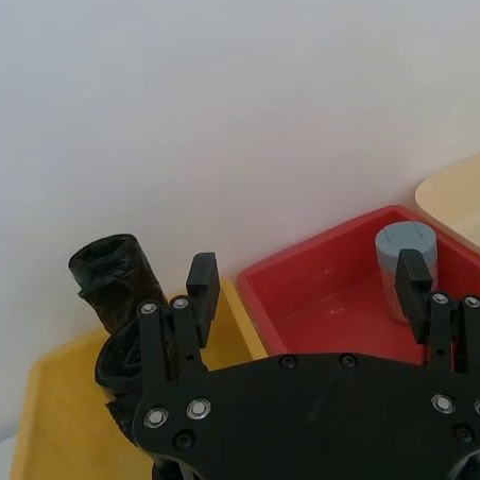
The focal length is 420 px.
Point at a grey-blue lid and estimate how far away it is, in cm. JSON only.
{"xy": [397, 236], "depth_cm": 35.5}
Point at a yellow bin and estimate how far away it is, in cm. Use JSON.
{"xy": [69, 438], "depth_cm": 33.6}
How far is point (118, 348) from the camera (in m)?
0.198
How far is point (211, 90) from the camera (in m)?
0.322
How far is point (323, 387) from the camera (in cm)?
10.5
